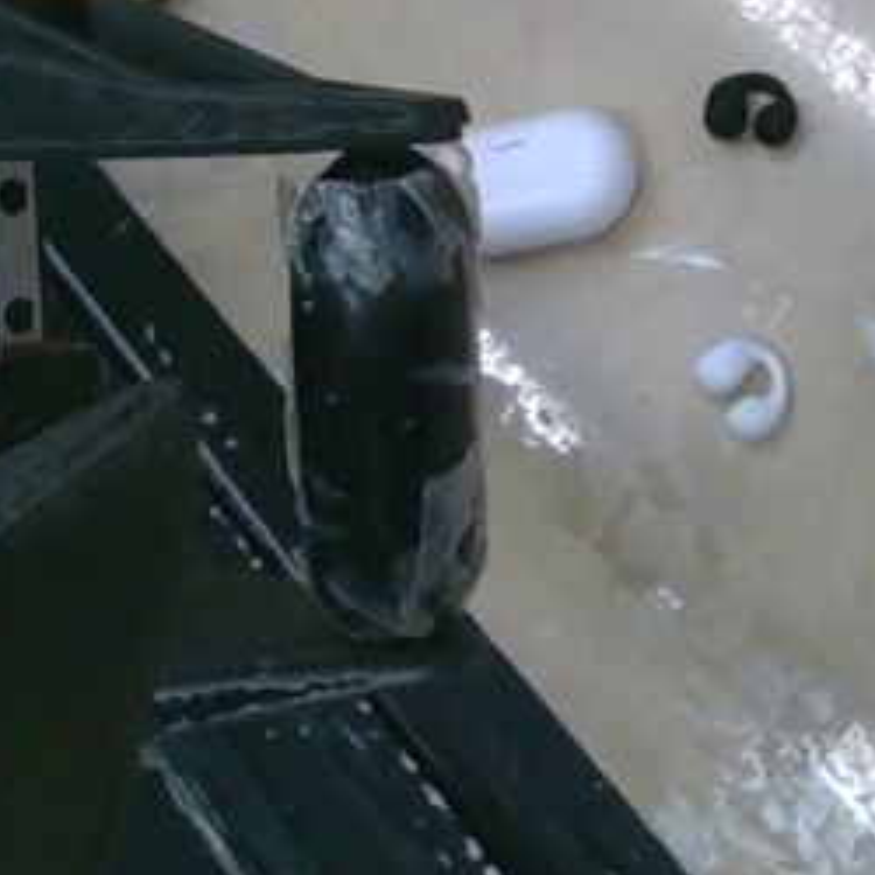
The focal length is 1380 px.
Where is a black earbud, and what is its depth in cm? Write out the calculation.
Position in the image: (750, 113)
Opposite edges: (704, 103), (795, 111)
Apparent span = √((795 − 704)² + (111 − 103)²) = 91 px
Actual span ≈ 2.6 cm
Distance from the camera = focal length × actual span / apparent span = 1380 × 2.6 / 91 = 39.4 cm
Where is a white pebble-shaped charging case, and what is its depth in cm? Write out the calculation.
Position in the image: (551, 180)
Opposite edges: (543, 112), (565, 246)
Apparent span = √((565 − 543)² + (246 − 112)²) = 136 px
Actual span ≈ 4.0 cm
Distance from the camera = focal length × actual span / apparent span = 1380 × 4.0 / 136 = 40.6 cm
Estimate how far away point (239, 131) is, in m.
0.18
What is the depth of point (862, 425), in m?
0.37
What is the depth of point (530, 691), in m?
0.39
